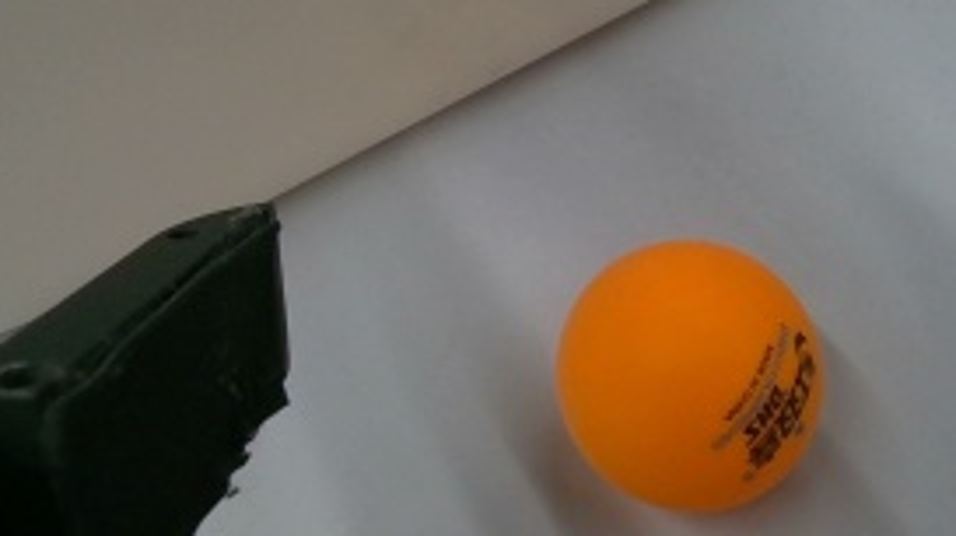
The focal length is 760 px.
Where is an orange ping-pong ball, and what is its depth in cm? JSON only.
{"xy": [691, 373], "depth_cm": 10.1}
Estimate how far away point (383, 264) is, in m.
0.155
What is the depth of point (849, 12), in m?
0.189
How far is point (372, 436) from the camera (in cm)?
13.6
